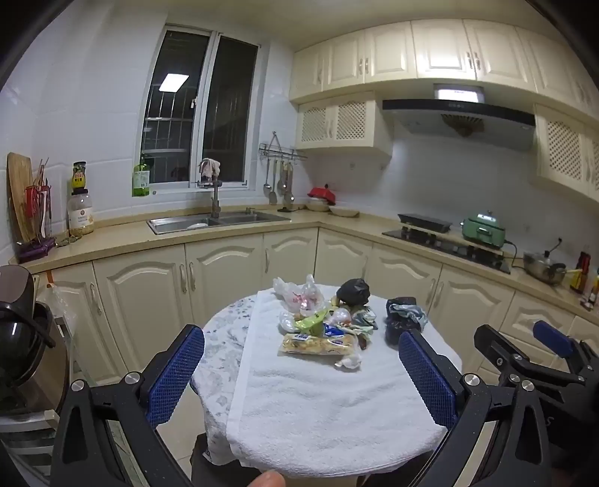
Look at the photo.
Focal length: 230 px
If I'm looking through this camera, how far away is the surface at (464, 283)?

approximately 33.5 inches

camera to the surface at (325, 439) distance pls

approximately 9.7 inches

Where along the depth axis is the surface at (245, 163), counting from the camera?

approximately 62.1 inches

